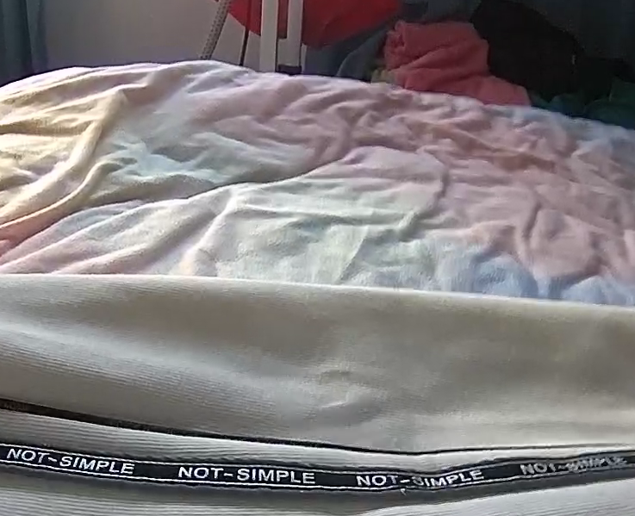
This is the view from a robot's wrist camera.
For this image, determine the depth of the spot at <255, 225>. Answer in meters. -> 0.389
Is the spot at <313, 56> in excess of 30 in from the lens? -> yes
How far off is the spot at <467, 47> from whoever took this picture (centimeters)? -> 143.6
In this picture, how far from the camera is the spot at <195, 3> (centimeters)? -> 169.0
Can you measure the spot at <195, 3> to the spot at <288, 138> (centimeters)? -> 134.9
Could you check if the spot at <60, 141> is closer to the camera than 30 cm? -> no
